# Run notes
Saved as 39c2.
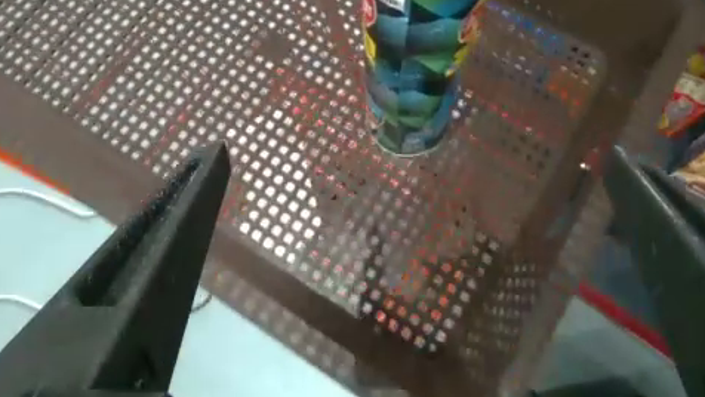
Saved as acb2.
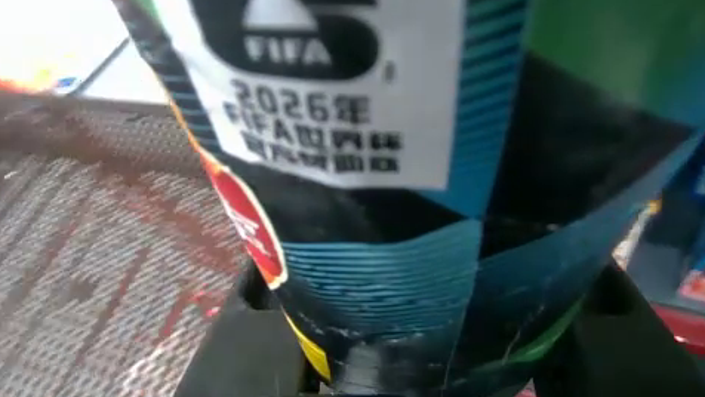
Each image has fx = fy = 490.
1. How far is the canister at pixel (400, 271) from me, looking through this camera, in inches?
2.2
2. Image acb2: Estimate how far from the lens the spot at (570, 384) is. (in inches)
3.1
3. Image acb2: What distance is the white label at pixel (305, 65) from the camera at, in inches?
1.5
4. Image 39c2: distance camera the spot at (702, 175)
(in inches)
24.0
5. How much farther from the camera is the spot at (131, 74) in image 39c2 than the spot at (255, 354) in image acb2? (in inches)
13.5
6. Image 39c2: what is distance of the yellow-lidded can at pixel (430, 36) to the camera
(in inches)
9.5
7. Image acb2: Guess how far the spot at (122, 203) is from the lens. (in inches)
20.0
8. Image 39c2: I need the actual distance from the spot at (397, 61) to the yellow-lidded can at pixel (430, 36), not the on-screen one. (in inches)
1.2
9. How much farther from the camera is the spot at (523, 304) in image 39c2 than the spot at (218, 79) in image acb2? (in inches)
10.0
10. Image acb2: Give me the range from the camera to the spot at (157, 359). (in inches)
16.6
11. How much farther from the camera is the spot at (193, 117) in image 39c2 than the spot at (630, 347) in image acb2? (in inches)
13.2
